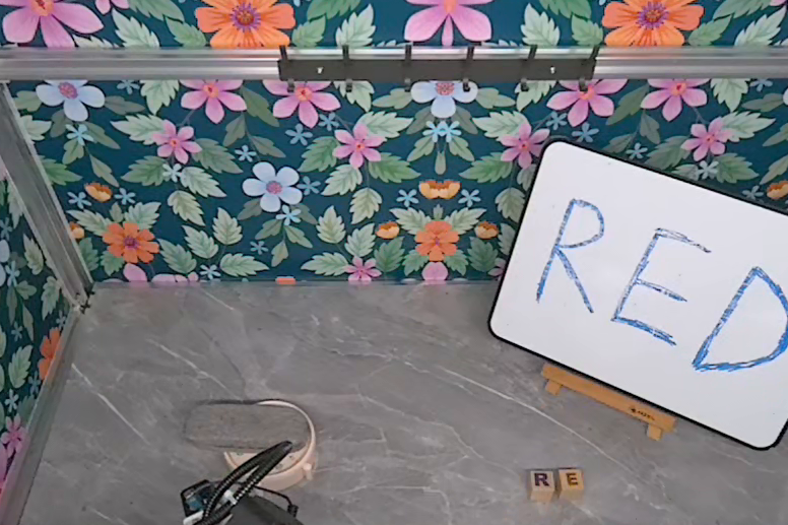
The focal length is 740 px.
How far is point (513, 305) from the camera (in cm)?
105.8
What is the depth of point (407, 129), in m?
1.048
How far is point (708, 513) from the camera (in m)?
0.966
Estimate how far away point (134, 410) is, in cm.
108.0
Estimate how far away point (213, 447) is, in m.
0.973
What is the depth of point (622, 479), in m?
1.003
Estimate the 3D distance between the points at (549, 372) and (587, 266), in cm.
16.5
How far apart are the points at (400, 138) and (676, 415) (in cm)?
54.3
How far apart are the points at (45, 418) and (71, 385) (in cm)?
7.0
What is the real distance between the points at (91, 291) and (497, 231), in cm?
68.0
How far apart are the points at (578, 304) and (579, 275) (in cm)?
4.1
